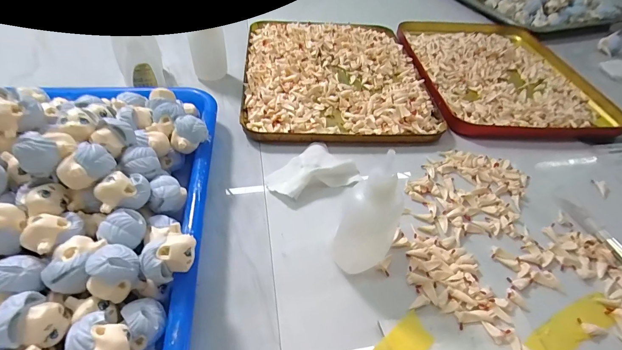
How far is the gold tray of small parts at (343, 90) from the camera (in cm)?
37.1
